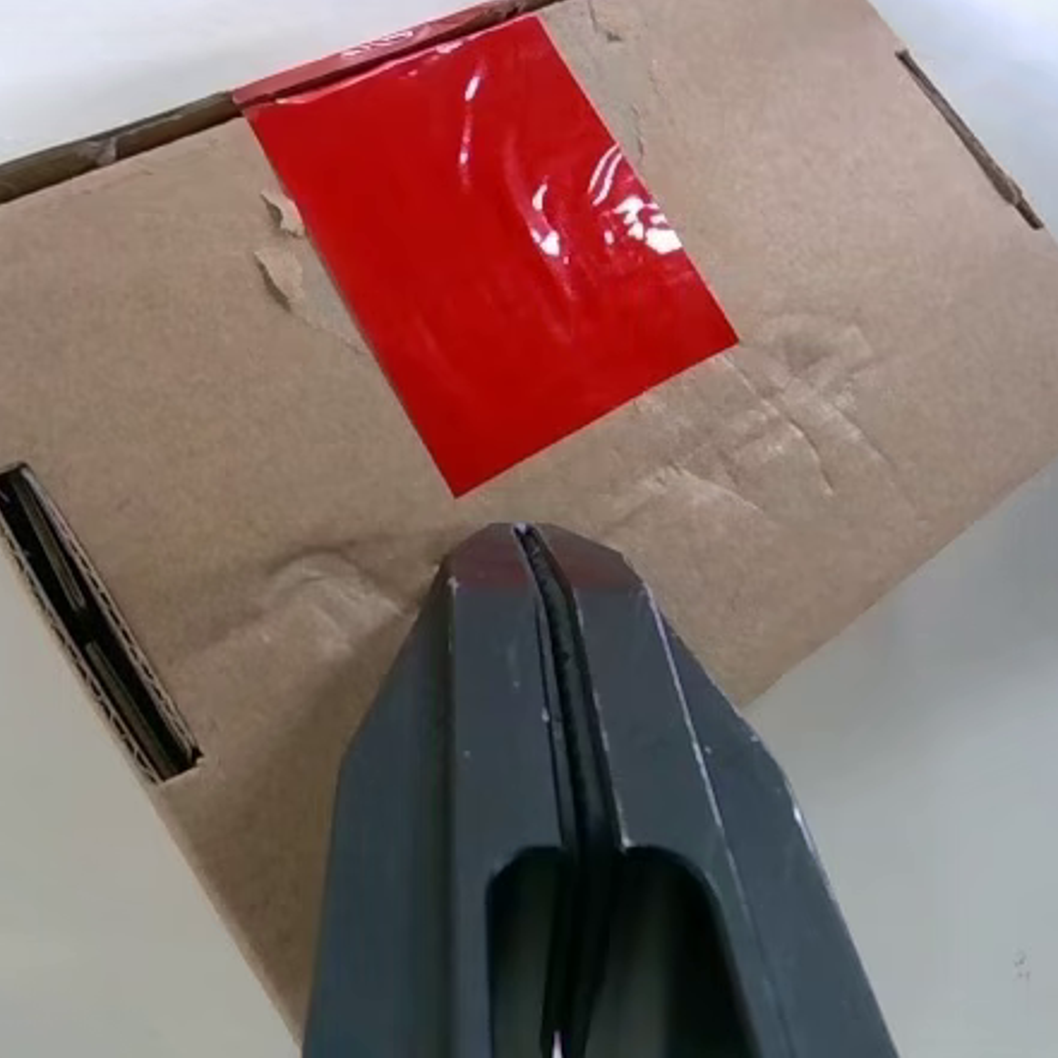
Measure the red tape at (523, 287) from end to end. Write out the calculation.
Real size: about 4.7 cm
Endpoints: (398, 61), (596, 418)
Size in the image = sqrt((596 - 398)^2 + (418 - 61)^2) = 408 px
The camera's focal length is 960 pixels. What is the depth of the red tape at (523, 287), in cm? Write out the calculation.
Distance from the camera = focal length * real size / size in the image = 960 * 4.7 / 408 = 11.1 cm
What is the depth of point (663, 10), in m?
0.122
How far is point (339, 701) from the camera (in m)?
0.089
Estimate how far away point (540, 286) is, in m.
0.108
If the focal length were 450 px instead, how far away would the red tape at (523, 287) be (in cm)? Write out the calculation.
Distance from the camera = focal length * real size / size in the image = 450 * 4.7 / 408 = 5.2 cm
